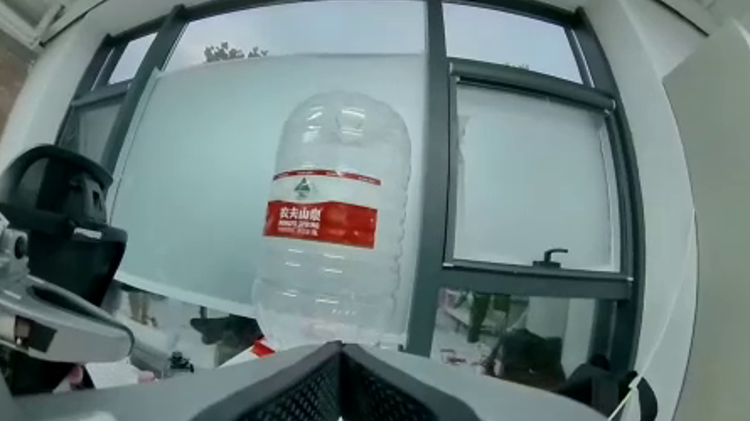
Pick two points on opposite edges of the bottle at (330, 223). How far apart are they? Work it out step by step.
Real span ≈ 19.9 cm
Opposite edges: (267, 217), (402, 230)
Span in pixels = √((402 − 267)² + (230 − 217)²) = 136 px
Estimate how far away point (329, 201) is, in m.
0.327
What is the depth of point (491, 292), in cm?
76.2
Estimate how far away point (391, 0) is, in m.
1.091
